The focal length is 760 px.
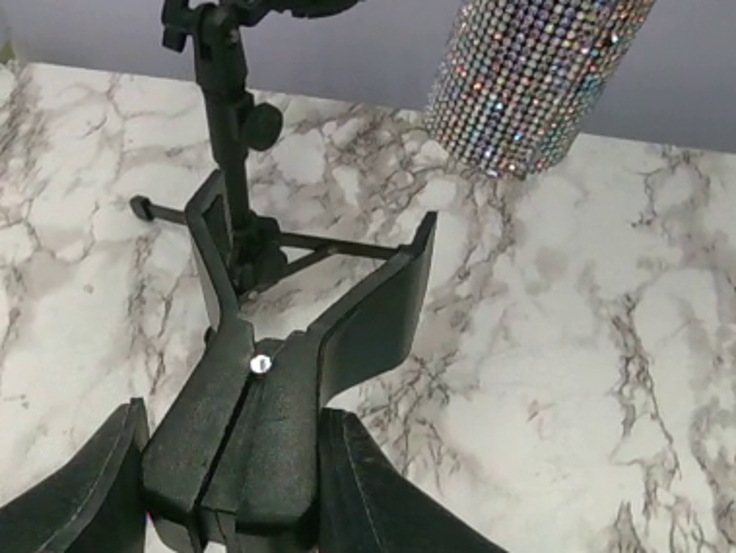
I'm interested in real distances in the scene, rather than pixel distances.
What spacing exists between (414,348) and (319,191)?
0.145 meters

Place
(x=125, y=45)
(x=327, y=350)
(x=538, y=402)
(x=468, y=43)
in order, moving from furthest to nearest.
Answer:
(x=125, y=45) → (x=538, y=402) → (x=468, y=43) → (x=327, y=350)

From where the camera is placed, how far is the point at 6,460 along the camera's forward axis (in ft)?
1.280

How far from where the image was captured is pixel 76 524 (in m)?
0.083

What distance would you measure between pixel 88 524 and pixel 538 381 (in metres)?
0.387

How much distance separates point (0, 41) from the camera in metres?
0.648

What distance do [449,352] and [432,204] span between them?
123 mm

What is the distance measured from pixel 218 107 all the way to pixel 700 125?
1.388 feet

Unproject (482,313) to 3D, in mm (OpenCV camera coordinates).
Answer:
(69, 23, 477)

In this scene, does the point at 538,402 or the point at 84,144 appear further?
the point at 84,144

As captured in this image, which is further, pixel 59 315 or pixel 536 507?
pixel 59 315

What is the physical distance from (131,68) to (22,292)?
276mm

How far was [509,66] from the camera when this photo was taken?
0.174 metres

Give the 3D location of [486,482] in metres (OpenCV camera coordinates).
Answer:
(0.062, 0.109, 0.403)

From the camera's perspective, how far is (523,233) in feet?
1.719

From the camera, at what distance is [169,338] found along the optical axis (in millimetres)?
450

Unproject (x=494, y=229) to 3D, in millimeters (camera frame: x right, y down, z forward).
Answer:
(83, -30, 524)

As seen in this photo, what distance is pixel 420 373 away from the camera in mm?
446

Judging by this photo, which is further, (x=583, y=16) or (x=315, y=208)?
(x=315, y=208)

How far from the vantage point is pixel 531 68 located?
173 mm

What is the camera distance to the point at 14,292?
0.466m

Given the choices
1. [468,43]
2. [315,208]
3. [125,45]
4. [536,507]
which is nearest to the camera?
[468,43]

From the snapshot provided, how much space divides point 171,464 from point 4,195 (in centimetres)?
46.8
